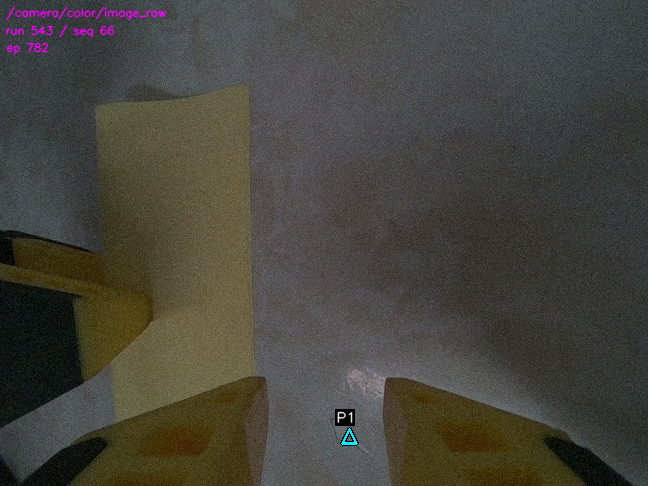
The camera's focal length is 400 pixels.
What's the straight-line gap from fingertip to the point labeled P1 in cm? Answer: The point labeled P1 is 5.1cm away.
